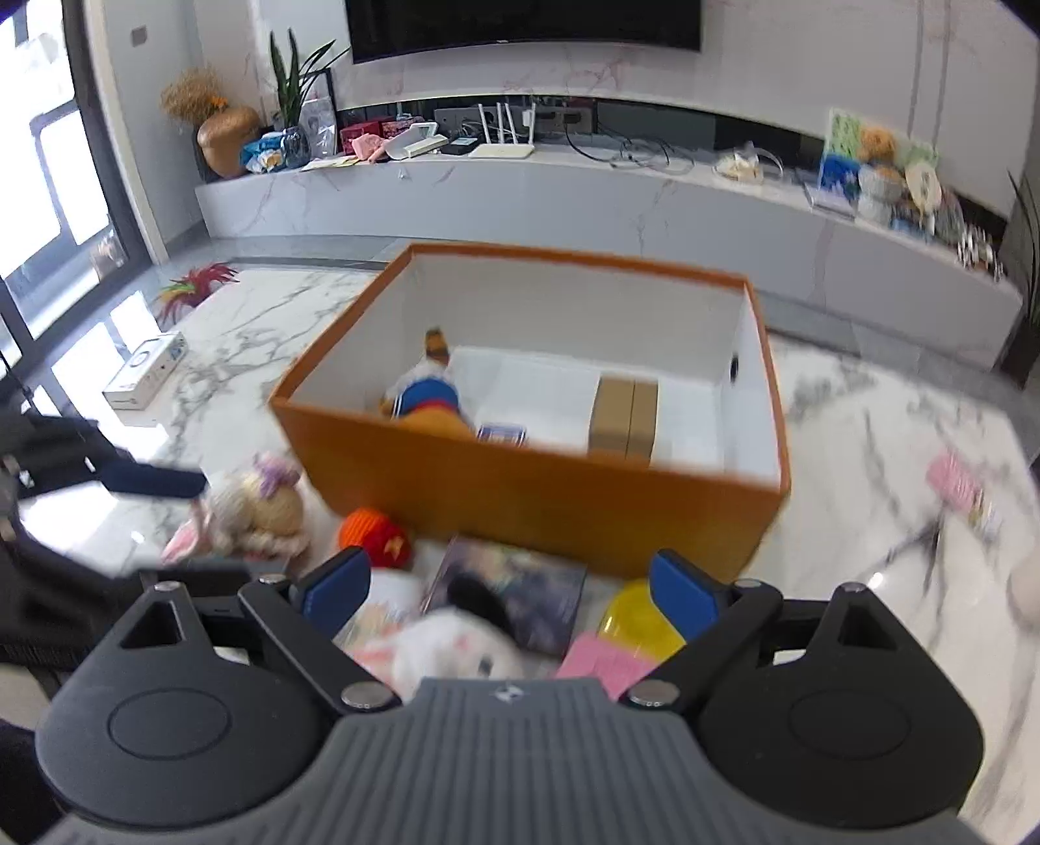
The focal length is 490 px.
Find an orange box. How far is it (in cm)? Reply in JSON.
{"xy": [533, 494], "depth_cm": 25.1}
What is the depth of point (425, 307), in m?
0.439
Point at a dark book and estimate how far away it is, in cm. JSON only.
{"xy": [520, 585], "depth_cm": 27.5}
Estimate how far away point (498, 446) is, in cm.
23.1
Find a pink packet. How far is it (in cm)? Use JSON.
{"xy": [601, 663], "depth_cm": 24.0}
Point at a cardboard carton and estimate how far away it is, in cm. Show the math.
Location: (624, 416)
Edges: (591, 414), (656, 422)
Size in pixels = √((656 − 591)² + (422 − 414)²) = 65 px
True size ≈ 4.3 cm
Depth = focal length × true size ÷ size in pixels = 490 × 4.3 ÷ 65 = 32.4 cm
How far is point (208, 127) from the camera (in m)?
1.476
